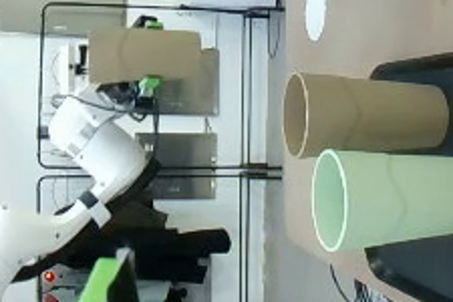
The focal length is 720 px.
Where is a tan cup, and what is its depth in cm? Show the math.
Position in the image: (329, 111)
Edge pixels: (284, 114), (447, 114)
Span in pixels = 447 - 284 = 163 px
Physical span ≈ 16.9 cm
Depth = focal length · physical span / span in pixels = 720 · 16.9 / 163 = 74.7 cm
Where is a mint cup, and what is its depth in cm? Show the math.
Position in the image: (375, 198)
Edge pixels: (408, 156), (408, 240)
Span in pixels = 240 - 156 = 84 px
Physical span ≈ 7.3 cm
Depth = focal length · physical span / span in pixels = 720 · 7.3 / 84 = 62.6 cm
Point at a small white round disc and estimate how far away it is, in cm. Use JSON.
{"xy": [317, 1], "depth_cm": 115.7}
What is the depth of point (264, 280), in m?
4.656
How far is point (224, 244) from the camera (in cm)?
437.7
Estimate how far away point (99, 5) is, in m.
4.486
